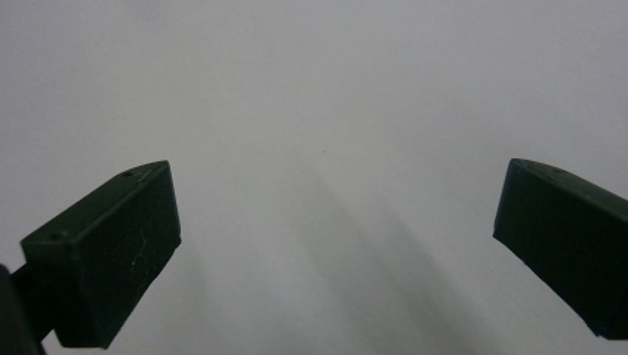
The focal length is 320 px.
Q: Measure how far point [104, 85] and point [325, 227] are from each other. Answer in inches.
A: Best guess: 6.9 inches.
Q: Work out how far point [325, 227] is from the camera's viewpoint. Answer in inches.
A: Around 5.9 inches.
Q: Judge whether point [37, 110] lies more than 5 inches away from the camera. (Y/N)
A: Y.
